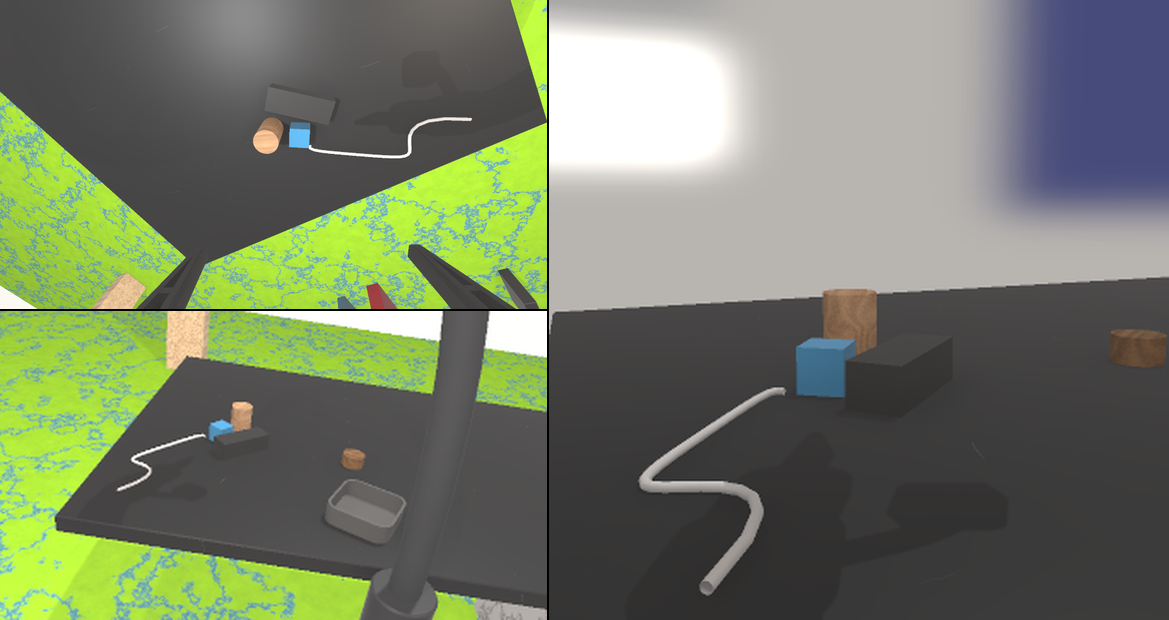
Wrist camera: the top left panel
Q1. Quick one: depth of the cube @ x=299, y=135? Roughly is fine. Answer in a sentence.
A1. The range from the camera to the cube @ x=299, y=135 is 369 mm.

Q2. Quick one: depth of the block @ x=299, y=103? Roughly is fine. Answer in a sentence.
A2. The range from the camera to the block @ x=299, y=103 is 347 mm.

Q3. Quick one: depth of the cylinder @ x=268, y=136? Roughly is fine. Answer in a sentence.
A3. The range from the camera to the cylinder @ x=268, y=136 is 346 mm.

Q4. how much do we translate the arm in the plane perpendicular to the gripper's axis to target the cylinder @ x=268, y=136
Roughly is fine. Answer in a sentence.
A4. Pointing the fingers straight at the cylinder @ x=268, y=136 calls for a shift of 25 mm to the left and 5 mm up.

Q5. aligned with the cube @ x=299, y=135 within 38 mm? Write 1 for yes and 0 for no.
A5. 1

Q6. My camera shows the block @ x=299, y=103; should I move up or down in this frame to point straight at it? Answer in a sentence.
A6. Per the wrist feed, pointing the jaws at the block @ x=299, y=103 needs a move up.

